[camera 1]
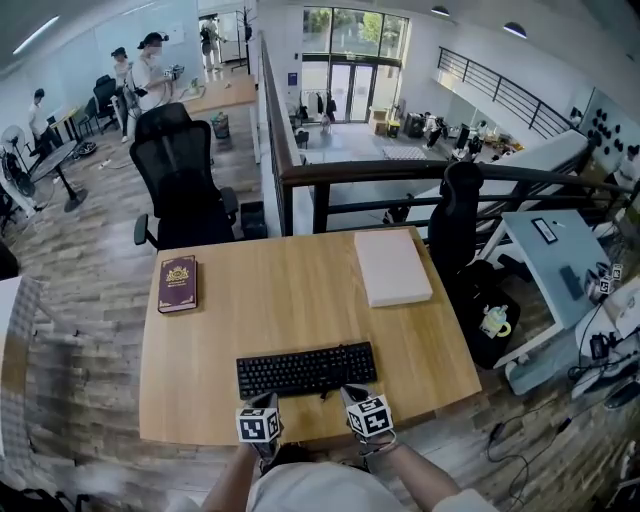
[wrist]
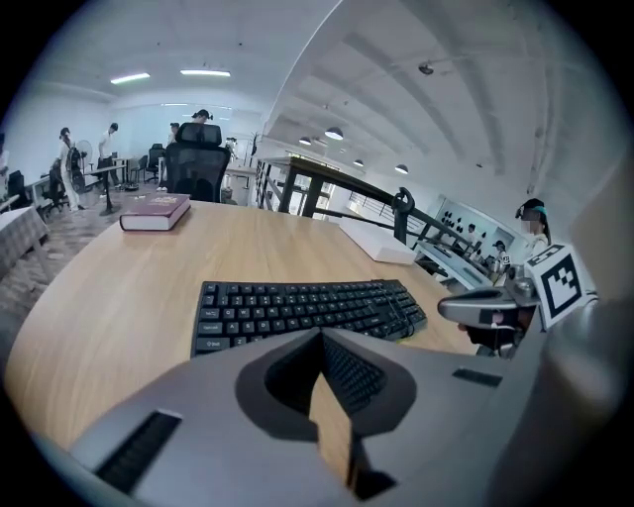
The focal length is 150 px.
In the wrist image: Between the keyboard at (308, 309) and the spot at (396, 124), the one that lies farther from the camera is the spot at (396, 124).
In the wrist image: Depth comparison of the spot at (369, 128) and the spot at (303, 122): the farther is the spot at (303, 122).
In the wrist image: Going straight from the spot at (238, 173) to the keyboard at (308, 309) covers 225.0 centimetres.
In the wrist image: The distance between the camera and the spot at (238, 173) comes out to 178.6 centimetres.
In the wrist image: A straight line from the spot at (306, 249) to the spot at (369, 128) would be 606.8 centimetres long.
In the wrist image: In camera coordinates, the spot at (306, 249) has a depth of 44.2 centimetres.
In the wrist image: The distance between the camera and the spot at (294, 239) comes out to 47.2 centimetres.
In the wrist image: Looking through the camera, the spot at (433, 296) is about 42.0 centimetres away.
